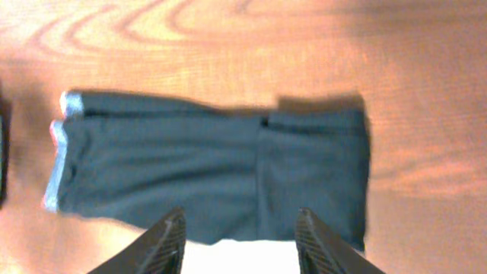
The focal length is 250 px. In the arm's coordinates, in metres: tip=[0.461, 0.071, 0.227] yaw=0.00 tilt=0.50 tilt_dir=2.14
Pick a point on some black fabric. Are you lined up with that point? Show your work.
Black fabric: at (164, 154)
Where the gripper would land: (292, 162)
Error right in the picture ≈ -0.187 m
Error up in the picture ≈ 0.004 m
Picture right, in the arm's axes = (cos(yaw), sin(yaw)) = (cos(0.00), sin(0.00)) = (1.000, 0.000)
Picture up, in the arm's axes = (-sin(yaw), cos(yaw)) = (0.000, 1.000)
Move = error right × picture right + error up × picture up = -0.187 × (1.000, 0.000) + 0.004 × (0.000, 1.000) = (-0.187, 0.004) m
Goal = tip + move = (0.461, 0.071) + (-0.187, 0.004) = (0.274, 0.075) m
Distance to move = √((-0.187)² + 0.004²) = 0.187 m
Lined up (within 0.02 m)? 0.187 ≥ 0.02, so no
